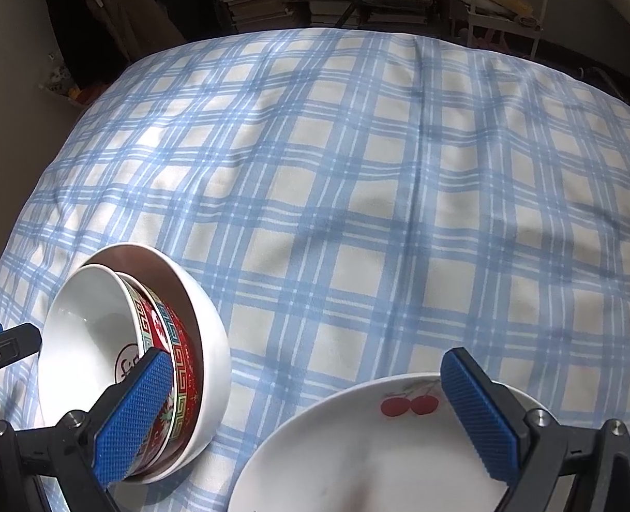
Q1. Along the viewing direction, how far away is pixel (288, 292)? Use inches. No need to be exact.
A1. 8 in

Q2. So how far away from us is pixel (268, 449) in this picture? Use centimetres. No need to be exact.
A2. 13 cm

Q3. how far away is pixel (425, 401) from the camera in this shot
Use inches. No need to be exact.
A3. 5 in

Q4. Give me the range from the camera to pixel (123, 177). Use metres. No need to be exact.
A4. 0.26 m

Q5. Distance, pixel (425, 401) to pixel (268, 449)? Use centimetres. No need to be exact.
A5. 8 cm

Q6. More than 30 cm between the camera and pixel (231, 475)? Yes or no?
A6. No

